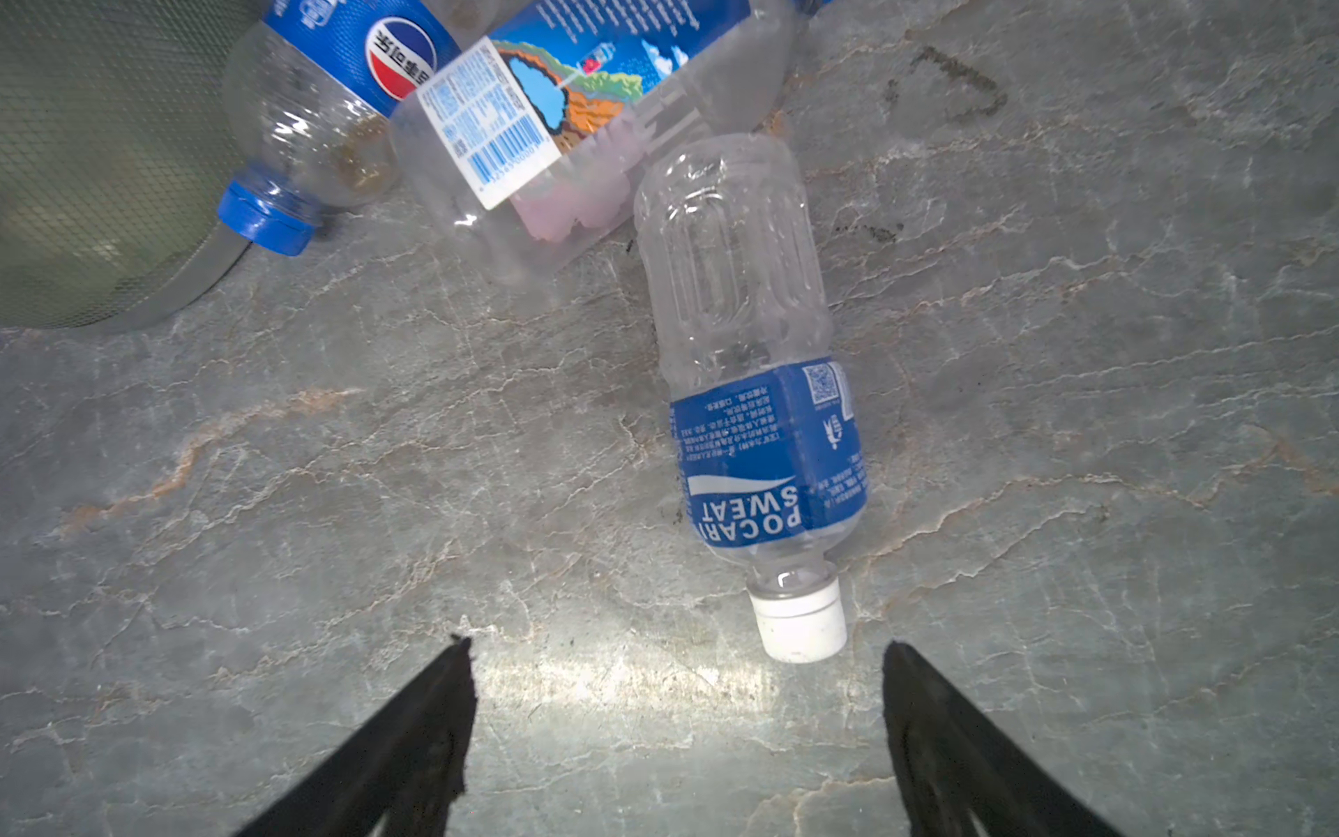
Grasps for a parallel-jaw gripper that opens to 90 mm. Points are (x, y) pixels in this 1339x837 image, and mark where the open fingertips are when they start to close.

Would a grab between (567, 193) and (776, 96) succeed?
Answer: No

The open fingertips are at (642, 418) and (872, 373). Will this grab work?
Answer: Yes

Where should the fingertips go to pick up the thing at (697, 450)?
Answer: [[646, 432], [871, 381]]

